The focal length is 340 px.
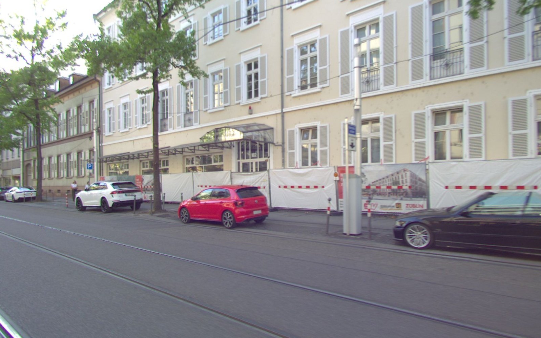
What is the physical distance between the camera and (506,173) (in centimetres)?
1042

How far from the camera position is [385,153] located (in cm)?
1358

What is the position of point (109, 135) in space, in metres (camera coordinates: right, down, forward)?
(-13.86, -2.78, 28.71)

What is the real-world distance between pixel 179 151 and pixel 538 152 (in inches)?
728

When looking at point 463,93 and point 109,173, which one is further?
point 109,173

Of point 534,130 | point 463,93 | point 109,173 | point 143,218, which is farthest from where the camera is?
point 109,173

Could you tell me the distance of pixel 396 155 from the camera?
525 inches

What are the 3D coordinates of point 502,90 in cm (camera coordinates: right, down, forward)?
(748, -244, 1128)

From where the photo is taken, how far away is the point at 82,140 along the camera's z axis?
3272cm

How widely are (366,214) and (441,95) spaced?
6445 mm

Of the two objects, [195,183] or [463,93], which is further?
[195,183]

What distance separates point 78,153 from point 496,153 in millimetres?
34394

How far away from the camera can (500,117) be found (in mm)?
11310

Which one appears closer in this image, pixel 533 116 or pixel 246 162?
pixel 533 116

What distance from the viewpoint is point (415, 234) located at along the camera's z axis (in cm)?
798

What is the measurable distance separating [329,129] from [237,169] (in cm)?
623

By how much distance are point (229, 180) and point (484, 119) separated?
11.4 metres

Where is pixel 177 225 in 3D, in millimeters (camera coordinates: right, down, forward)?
(-3711, 2182, 13233)

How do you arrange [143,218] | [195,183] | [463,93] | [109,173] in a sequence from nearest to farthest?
[463,93], [143,218], [195,183], [109,173]

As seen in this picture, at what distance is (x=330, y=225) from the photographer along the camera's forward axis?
11698mm

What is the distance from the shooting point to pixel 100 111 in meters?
30.1

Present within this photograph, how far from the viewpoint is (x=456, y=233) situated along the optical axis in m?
7.32

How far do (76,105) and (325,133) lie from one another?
29.1 meters
